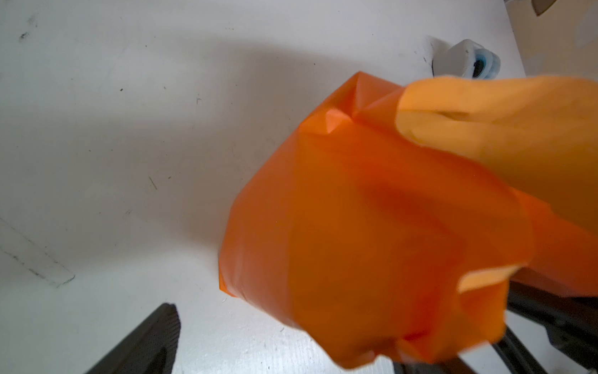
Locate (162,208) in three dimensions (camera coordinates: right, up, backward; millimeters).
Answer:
(-112, -16, -188)

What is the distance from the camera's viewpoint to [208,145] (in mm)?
213

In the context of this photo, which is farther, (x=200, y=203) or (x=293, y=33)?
(x=293, y=33)

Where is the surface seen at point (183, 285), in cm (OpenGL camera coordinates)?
(-9.2, -7.3, -18.5)

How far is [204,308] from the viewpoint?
189mm

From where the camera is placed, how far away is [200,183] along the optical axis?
0.672ft

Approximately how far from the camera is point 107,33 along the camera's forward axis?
0.634 ft

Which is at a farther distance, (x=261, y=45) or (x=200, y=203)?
(x=261, y=45)

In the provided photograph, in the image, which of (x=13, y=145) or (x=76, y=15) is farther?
(x=76, y=15)

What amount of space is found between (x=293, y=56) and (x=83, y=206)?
0.797 feet

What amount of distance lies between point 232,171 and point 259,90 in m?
0.09

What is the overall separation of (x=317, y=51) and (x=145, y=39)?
0.609 ft

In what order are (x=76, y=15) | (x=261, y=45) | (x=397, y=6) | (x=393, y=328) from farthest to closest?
1. (x=397, y=6)
2. (x=261, y=45)
3. (x=76, y=15)
4. (x=393, y=328)

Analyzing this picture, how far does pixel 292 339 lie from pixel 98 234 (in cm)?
17.7

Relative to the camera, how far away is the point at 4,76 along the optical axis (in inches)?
6.24

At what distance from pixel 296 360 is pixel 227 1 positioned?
13.44 inches

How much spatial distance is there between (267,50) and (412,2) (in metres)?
0.30

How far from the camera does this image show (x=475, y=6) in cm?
49.6

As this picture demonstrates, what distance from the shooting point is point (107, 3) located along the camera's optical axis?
197 mm

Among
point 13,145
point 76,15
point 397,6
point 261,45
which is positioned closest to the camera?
point 13,145

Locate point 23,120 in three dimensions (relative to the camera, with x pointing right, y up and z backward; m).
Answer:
(-0.200, 0.045, -0.159)

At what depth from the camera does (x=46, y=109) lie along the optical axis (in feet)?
0.55

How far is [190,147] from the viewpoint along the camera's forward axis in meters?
0.21
